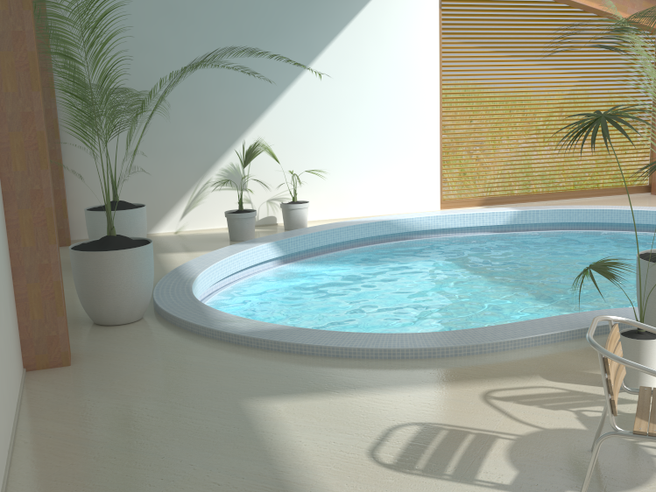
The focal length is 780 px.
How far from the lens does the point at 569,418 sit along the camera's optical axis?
4.24m

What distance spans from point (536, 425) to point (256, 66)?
776cm

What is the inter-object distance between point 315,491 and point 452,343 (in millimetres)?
2061

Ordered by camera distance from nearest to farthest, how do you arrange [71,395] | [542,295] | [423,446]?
[423,446] → [71,395] → [542,295]

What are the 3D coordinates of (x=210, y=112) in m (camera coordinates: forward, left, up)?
(10.71, 1.59, 1.82)

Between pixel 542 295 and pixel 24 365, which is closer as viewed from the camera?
pixel 24 365

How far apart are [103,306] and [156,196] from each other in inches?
180

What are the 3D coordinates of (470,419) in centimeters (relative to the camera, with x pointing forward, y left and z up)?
(428, -80, -97)

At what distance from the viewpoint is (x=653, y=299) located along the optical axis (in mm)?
5107

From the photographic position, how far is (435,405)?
4490mm

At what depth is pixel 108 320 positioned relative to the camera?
6.37 m

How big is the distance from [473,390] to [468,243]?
6.17 m

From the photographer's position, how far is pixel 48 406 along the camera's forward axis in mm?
4740

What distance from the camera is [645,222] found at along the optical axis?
11.0 metres

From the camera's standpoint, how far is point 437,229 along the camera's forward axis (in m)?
11.3

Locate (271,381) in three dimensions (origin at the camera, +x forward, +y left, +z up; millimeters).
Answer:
(5002, 359, -871)

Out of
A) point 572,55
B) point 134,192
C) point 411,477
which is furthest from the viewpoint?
point 572,55

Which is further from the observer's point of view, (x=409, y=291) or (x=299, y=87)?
(x=299, y=87)

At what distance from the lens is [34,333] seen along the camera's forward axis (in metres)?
5.36

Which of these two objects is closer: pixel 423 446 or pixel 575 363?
pixel 423 446

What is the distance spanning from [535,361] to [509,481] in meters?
1.71

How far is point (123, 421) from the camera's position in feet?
14.7

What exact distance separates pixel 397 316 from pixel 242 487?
382cm
